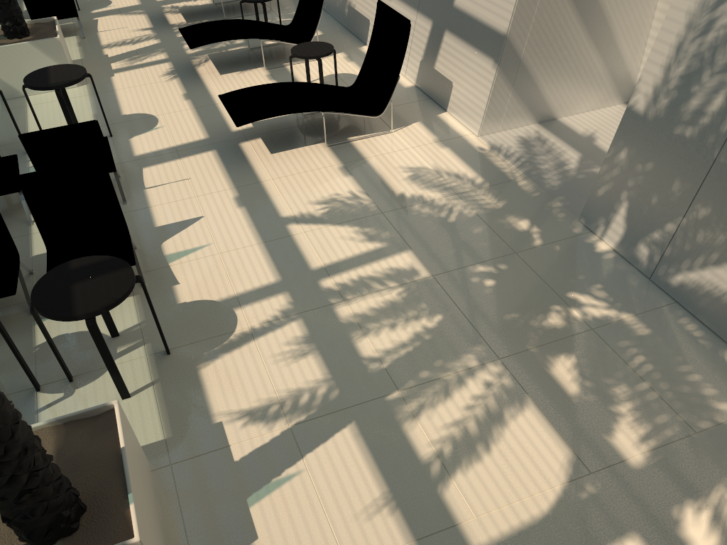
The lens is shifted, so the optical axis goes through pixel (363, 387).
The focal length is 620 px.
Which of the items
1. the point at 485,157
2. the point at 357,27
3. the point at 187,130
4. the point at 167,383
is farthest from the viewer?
the point at 357,27

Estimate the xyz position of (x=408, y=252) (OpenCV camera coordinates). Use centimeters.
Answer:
(41, -123, 563)

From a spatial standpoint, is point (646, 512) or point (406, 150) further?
point (406, 150)

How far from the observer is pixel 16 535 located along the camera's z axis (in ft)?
9.79

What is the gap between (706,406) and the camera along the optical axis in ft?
13.9

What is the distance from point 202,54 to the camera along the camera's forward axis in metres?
9.41

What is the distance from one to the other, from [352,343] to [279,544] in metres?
1.78

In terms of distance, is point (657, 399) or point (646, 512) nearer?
point (646, 512)

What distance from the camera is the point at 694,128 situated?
4642 millimetres

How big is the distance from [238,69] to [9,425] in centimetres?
796

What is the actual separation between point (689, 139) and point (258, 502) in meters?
4.15

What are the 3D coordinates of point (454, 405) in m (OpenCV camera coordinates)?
(0.63, 0.13, 4.34)

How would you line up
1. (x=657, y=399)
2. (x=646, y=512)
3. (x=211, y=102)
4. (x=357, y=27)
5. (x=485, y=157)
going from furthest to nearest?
(x=357, y=27) > (x=211, y=102) > (x=485, y=157) > (x=657, y=399) > (x=646, y=512)

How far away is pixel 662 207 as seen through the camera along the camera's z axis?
5.00 meters

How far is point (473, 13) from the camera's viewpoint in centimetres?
690

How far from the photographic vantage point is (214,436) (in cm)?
423

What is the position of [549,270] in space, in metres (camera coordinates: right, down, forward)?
(1.61, -1.02, 5.36)

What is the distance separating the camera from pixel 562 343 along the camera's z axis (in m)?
4.72

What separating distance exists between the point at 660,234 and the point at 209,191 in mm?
4394

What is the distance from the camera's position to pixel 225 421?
4.33 metres

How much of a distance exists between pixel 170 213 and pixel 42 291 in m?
2.39

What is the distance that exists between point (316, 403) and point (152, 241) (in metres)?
2.72

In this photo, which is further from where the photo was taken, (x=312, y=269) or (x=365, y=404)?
(x=312, y=269)
